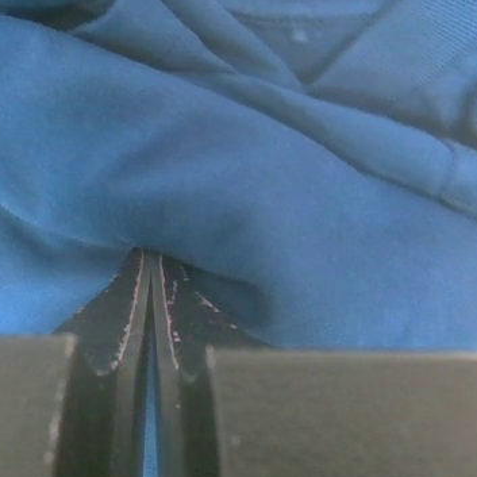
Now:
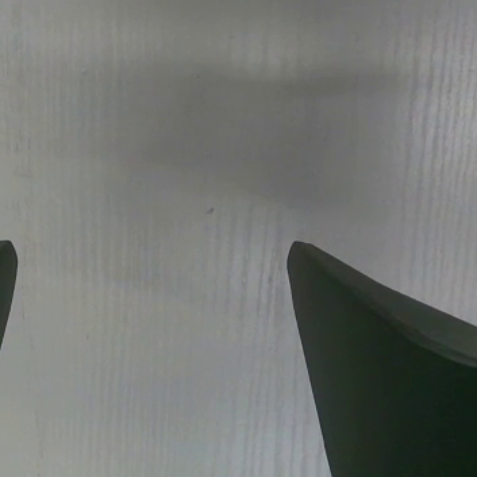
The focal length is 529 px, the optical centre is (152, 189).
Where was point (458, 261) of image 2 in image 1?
out of view
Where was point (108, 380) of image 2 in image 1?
out of view
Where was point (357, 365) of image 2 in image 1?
on the gripper
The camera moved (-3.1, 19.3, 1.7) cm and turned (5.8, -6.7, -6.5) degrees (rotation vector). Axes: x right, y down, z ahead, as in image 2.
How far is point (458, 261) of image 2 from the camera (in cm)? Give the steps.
In image 1: out of view, so can't triangulate
Depth by eye ≈ 18.6 cm
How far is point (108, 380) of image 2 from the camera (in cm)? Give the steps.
In image 1: out of view, so can't triangulate
Depth by eye ≈ 24.3 cm
